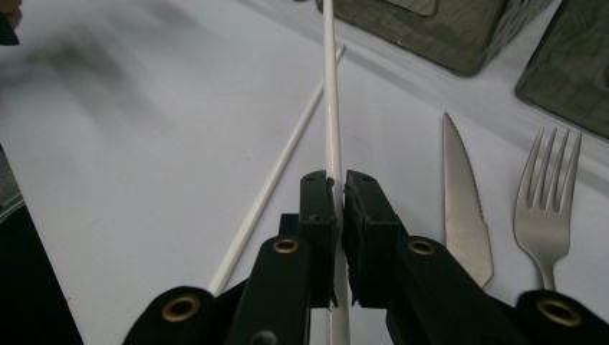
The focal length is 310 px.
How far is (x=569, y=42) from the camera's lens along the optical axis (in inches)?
5.95

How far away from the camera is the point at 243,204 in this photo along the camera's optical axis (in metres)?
0.189

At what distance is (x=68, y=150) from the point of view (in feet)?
0.791

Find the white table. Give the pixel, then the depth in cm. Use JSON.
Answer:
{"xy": [144, 130], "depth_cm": 23.7}

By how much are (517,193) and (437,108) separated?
0.225 ft

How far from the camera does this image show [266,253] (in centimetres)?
6.5

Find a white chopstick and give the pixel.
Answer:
[331,108]

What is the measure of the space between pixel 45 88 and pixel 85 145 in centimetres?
10.2

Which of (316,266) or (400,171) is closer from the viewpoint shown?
(316,266)

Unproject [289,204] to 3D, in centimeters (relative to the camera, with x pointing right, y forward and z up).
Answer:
(-0.9, 18.3, -1.9)

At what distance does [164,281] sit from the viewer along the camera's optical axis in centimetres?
17.4

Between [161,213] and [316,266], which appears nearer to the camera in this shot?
[316,266]

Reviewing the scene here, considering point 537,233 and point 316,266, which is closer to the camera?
point 316,266

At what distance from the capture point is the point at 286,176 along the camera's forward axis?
194 mm

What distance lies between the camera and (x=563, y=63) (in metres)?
0.159

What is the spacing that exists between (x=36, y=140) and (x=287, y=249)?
287 millimetres

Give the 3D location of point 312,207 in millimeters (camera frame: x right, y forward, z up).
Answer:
(2, 78, -9)

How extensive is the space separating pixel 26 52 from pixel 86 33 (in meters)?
0.065

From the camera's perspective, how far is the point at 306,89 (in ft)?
0.747
